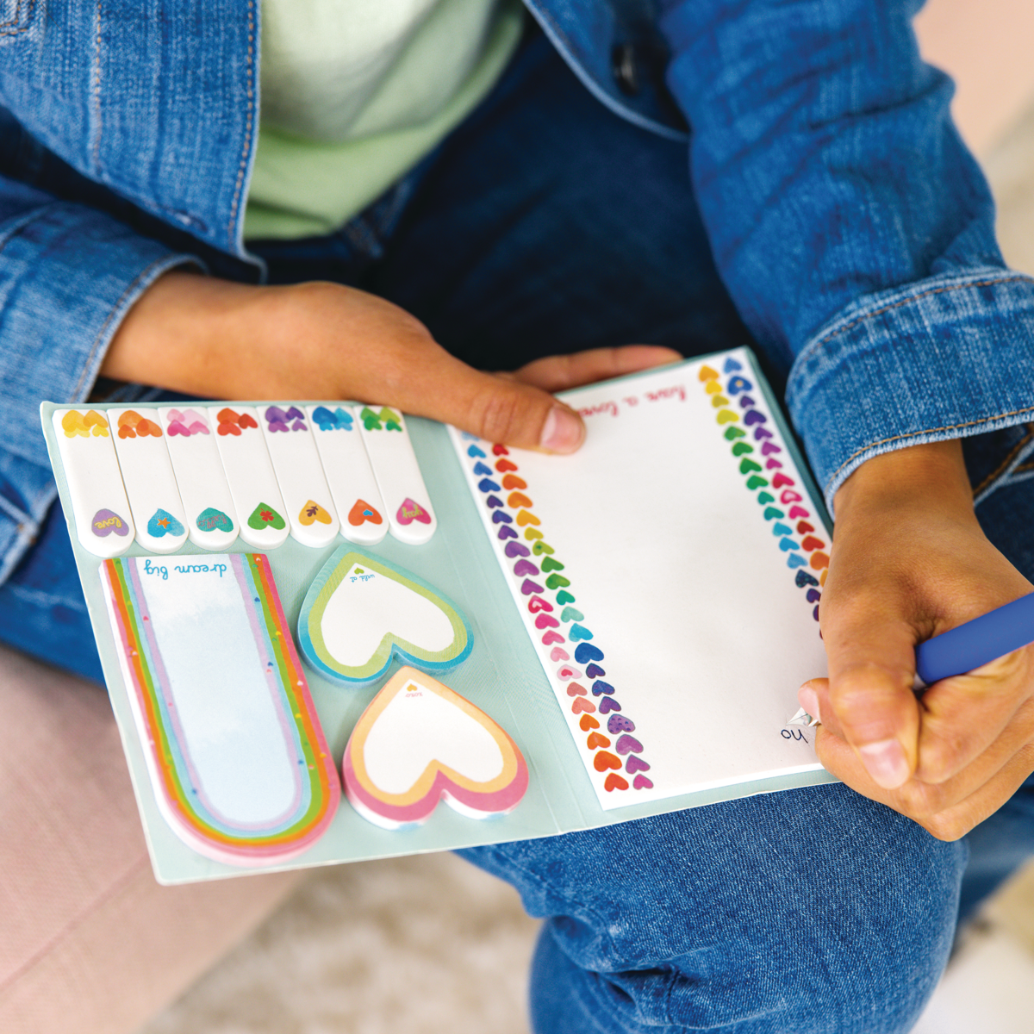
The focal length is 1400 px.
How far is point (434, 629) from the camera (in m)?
0.432
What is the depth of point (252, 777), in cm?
39.1
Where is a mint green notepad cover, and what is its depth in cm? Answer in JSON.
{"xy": [476, 678], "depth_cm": 43.1}
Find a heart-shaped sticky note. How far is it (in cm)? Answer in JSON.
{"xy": [428, 755], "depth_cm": 40.8}
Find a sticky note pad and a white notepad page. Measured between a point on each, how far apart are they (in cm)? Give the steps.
Sticky note pad: pixel (222, 705), depth ~ 39.9 cm
White notepad page: pixel (668, 579), depth ~ 46.5 cm
Offset across the image ~ 13.9 cm
Depth offset = 46.5 - 39.9 = 6.6 cm
Straight-line distance = sqrt(offset across the image**2 + depth offset**2) = sqrt(13.9**2 + 6.6**2) = 15.4 cm
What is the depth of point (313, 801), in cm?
39.1
